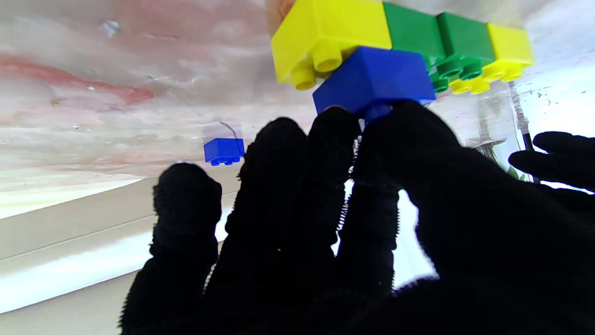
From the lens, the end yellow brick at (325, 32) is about 7.8 cm away.
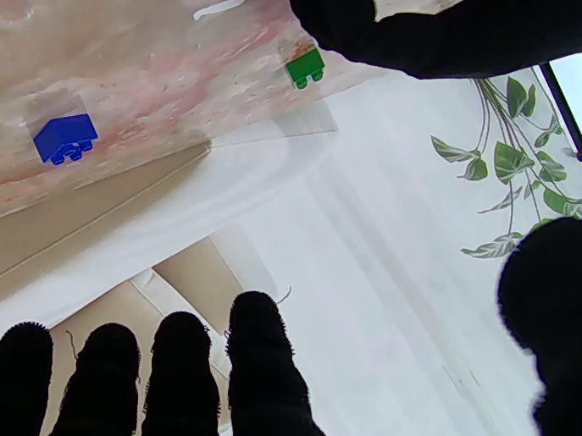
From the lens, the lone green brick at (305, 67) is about 46.3 cm away.
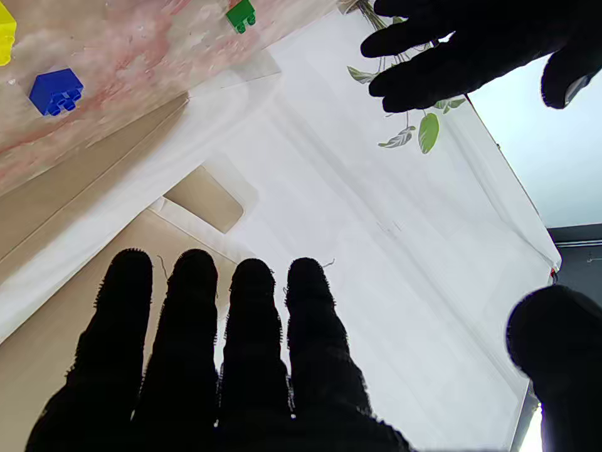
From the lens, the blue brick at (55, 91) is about 26.1 cm away.
